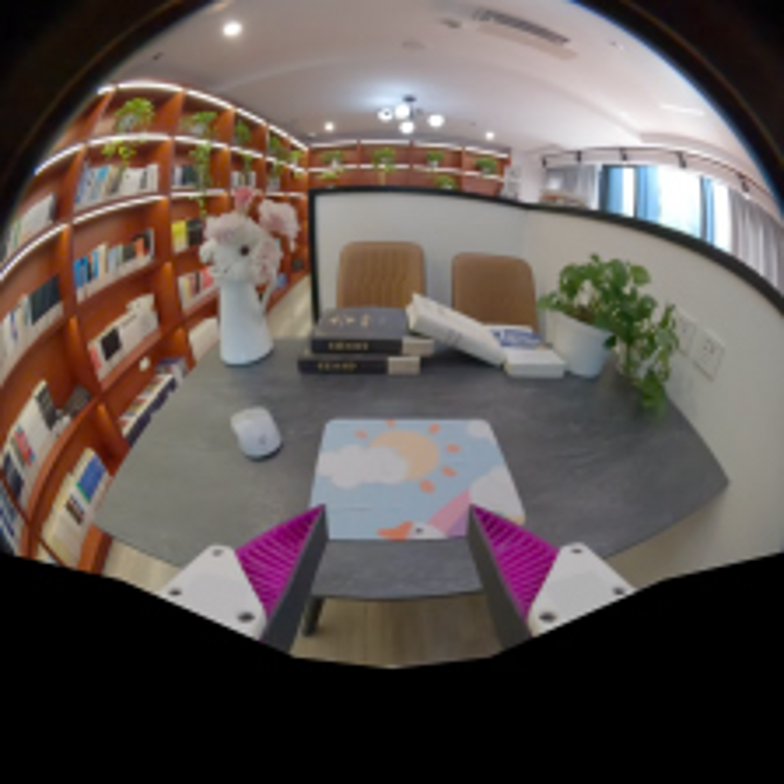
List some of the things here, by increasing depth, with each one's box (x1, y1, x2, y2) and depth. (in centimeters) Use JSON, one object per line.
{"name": "colorful mouse pad", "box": [312, 420, 525, 539], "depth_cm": 38.0}
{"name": "white computer mouse", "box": [231, 406, 280, 458], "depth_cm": 39.1}
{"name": "green potted plant", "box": [539, 256, 679, 410], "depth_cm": 53.5}
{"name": "white vase", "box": [553, 312, 612, 378], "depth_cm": 57.6}
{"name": "black book", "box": [298, 350, 420, 374], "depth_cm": 57.9}
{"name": "white book", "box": [406, 294, 504, 364], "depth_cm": 59.3}
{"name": "white vase", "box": [220, 280, 273, 364], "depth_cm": 59.7}
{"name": "black book", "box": [312, 308, 434, 357], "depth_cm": 59.8}
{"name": "brown chair", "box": [452, 252, 539, 329], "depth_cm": 118.9}
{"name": "brown chair", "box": [336, 242, 424, 308], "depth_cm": 138.3}
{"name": "green potted plant", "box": [476, 158, 497, 175], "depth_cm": 354.2}
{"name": "green potted plant", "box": [427, 150, 444, 168], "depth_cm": 354.2}
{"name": "green potted plant", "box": [371, 147, 396, 186], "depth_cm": 358.4}

